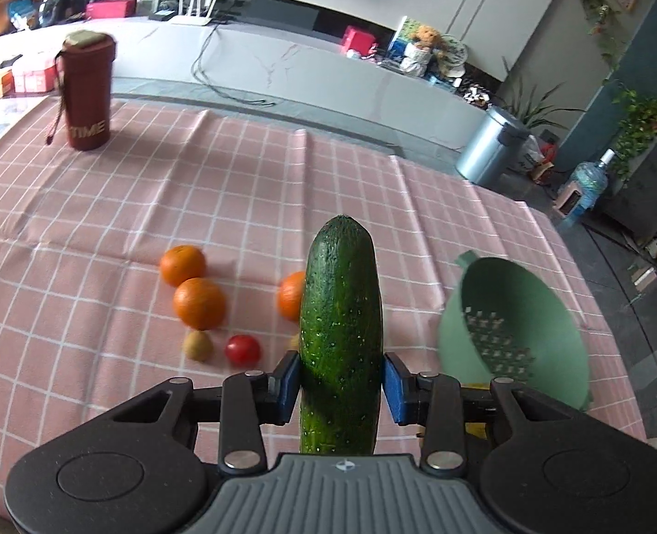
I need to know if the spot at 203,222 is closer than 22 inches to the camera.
Yep.
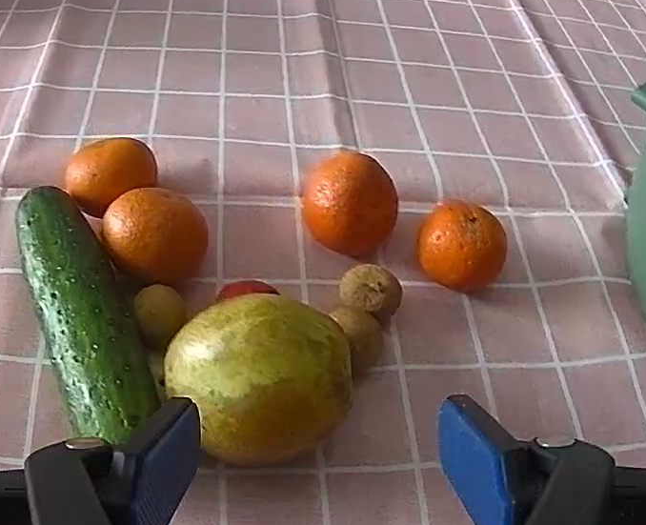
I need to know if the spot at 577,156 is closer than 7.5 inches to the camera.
Nope.
